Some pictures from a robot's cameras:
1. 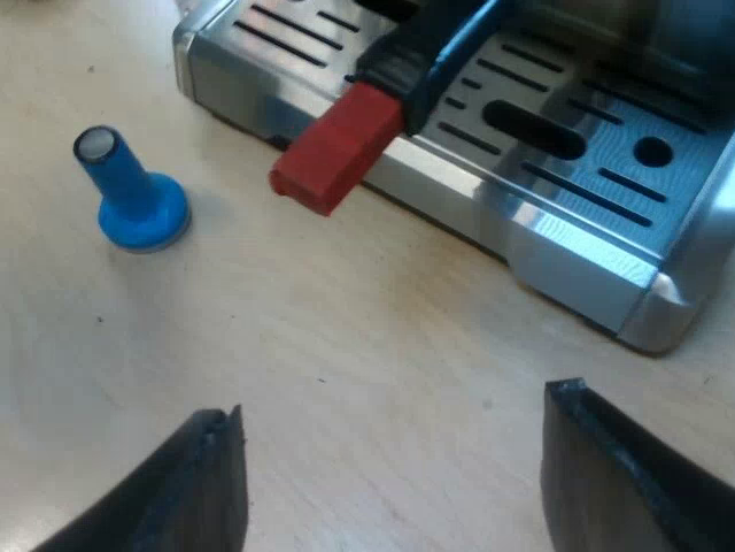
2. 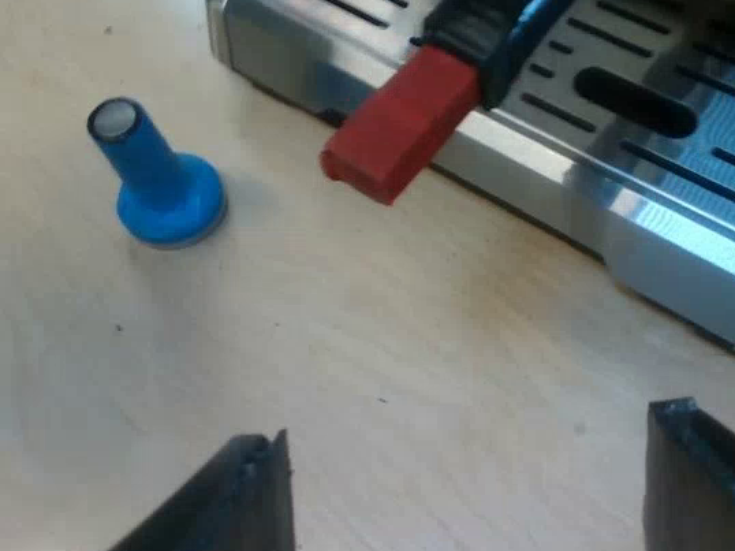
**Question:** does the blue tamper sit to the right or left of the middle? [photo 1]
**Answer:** Left.

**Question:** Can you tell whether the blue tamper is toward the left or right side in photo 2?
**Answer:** Left.

